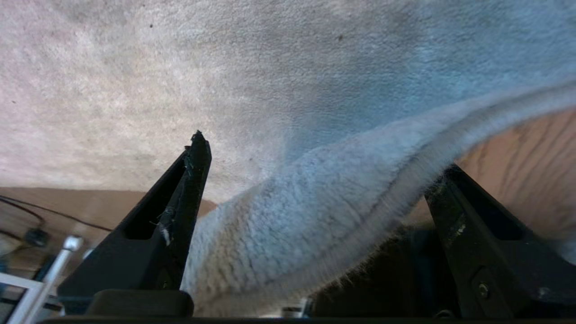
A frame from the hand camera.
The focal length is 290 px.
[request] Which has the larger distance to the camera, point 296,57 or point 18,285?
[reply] point 18,285
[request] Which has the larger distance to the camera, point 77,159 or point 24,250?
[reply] point 24,250
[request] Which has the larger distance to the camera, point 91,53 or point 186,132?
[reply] point 186,132
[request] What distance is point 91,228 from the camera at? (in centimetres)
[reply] 86.7
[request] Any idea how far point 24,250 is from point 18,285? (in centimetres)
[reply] 49.2
